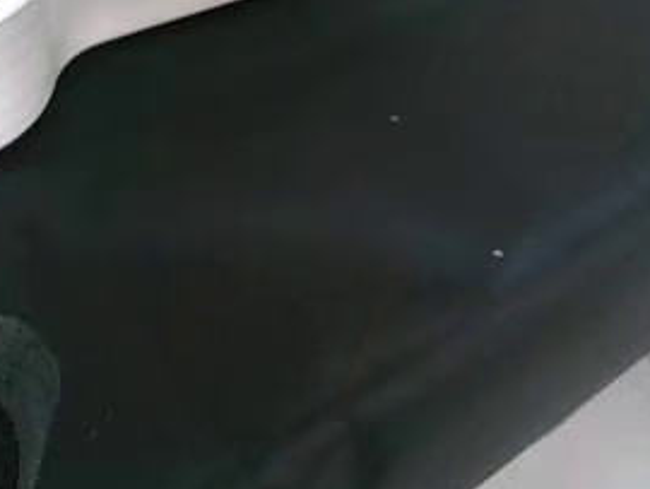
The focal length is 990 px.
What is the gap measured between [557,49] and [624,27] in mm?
26

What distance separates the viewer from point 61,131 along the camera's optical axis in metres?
0.22

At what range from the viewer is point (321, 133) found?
0.23 meters

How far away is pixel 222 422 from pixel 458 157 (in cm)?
8.9

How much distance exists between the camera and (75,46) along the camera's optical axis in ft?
0.74

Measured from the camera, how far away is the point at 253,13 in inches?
9.82

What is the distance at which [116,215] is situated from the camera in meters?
0.21

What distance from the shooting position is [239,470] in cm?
18.8

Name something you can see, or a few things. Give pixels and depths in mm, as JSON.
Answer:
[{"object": "black cloth", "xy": [367, 278], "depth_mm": 214}]

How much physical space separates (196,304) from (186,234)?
17 mm

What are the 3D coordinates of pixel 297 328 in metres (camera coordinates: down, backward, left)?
(0.018, -0.203, 0.006)

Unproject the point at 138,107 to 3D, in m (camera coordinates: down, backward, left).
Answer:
(-0.031, -0.224, 0.043)

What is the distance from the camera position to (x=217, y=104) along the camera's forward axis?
229mm

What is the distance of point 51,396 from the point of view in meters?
0.10

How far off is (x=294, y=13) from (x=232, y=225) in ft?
0.23
